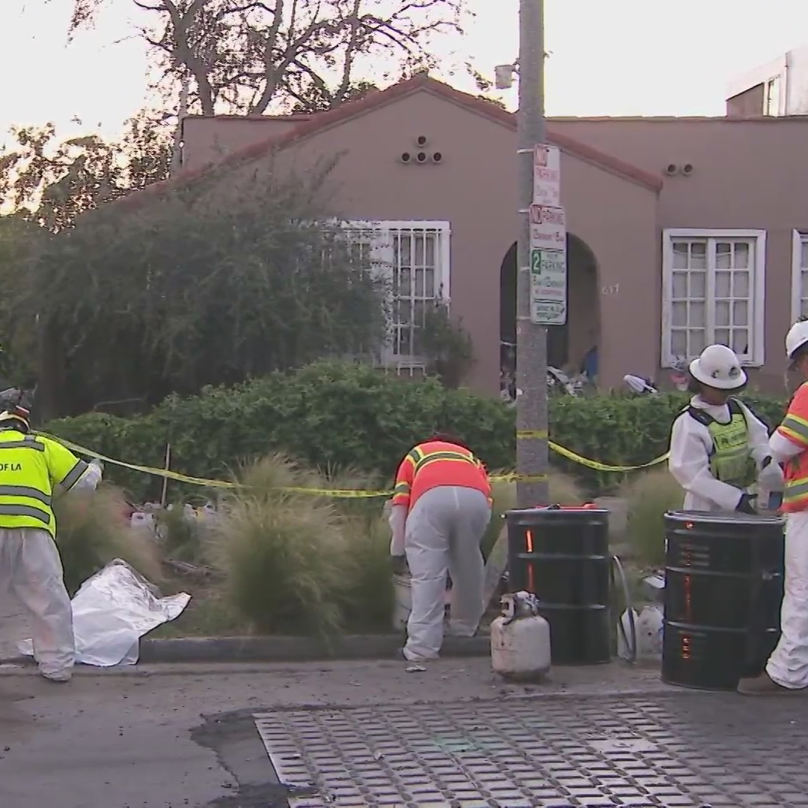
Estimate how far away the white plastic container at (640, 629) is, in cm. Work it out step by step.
Endpoints: (645, 604), (645, 659)
Actual span ≈ 33.0 cm
Apparent span = 659 - 604 = 55 px
Focal length ≈ 1270 px
Depth = focal length × actual span / apparent span = 1270 × 33.0 / 55 = 762.0 cm
